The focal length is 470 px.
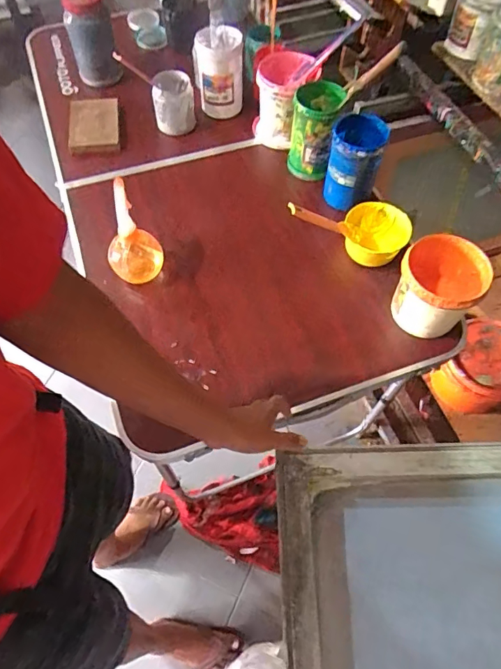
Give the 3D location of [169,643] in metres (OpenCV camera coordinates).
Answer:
(-0.183, 0.700, 1.065)

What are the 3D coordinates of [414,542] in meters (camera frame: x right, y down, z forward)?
(0.203, 0.256, 0.576)

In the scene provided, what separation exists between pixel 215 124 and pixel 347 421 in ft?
3.00

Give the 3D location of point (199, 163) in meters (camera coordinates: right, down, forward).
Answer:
(-0.107, -0.362, 0.981)

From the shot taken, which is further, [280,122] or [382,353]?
[280,122]

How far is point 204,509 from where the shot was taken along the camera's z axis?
1262mm

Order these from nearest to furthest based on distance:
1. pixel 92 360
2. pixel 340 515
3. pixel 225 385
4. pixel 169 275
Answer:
1. pixel 92 360
2. pixel 340 515
3. pixel 225 385
4. pixel 169 275

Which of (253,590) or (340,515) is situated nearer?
(340,515)

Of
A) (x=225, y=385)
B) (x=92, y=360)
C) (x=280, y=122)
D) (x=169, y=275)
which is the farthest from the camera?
(x=280, y=122)

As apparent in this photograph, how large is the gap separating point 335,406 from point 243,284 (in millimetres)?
257

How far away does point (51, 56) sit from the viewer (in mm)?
1131

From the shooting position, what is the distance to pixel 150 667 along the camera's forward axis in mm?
1129

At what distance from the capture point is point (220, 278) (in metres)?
0.81

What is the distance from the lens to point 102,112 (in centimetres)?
99.8

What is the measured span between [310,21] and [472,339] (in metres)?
1.01

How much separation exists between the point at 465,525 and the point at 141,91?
1.00 m

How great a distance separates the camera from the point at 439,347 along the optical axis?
0.76 meters

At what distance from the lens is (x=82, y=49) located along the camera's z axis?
100.3 centimetres

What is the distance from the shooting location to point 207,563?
1231 mm

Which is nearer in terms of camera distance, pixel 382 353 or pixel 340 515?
pixel 340 515

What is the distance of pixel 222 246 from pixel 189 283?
0.11 meters

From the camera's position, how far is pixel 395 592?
55.5 cm

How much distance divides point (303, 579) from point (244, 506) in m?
0.76
